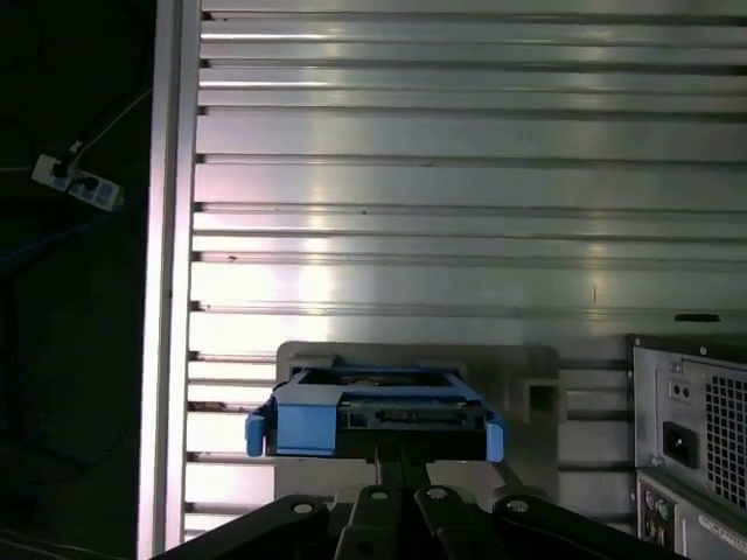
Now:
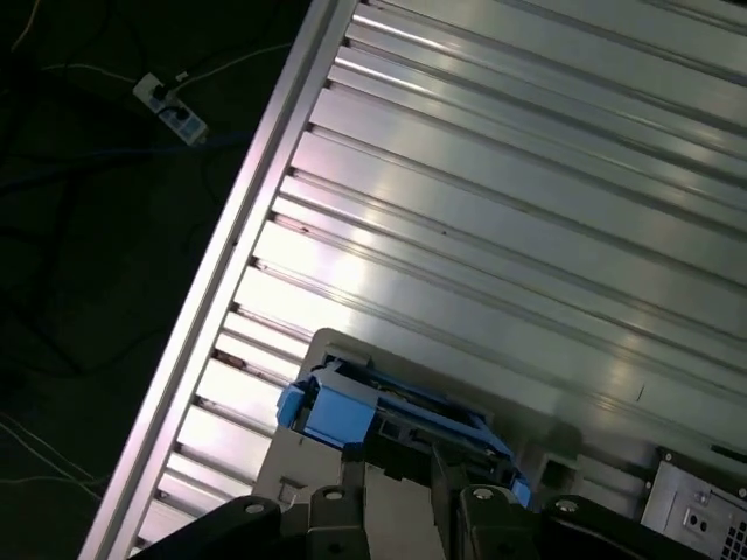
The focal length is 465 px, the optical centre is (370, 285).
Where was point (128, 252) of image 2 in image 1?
[90, 336]
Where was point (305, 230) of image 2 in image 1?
[232, 258]
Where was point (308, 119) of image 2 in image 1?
[195, 151]
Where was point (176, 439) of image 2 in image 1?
[185, 499]
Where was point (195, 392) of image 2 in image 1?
[185, 449]
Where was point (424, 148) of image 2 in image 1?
[316, 139]
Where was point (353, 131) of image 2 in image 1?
[243, 147]
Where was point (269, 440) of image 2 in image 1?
[271, 468]
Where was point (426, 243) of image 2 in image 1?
[351, 228]
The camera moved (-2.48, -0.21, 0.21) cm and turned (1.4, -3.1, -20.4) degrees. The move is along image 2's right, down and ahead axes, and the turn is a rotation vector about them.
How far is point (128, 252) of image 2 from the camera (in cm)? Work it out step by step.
Match in image 1: (90, 336)
Lens distortion: small
Corrected for the turn = (90, 336) rotated by (-1.4, 3.1, 20.4) degrees = (121, 252)
Shift in x = 121 - 128 = -7 px, too small to triangulate
Estimated depth ≈ 123.7 cm
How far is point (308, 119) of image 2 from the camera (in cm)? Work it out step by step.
Match in image 1: (195, 151)
Lens distortion: small
Corrected for the turn = (195, 151) rotated by (-1.4, 3.1, 20.4) degrees = (278, 118)
Shift in x = 278 - 308 = -30 px
Pixels from centre = 278 - 370 = -92 px
Depth = (focal length × move right - pixels from centre × move ahead) / shift = (465 × (-2.48) - (-92) × 0.21) / (-30) = (-1153.2 - (-19.32)) / (-30) = -1133.88 / (-30) = 37.8 cm
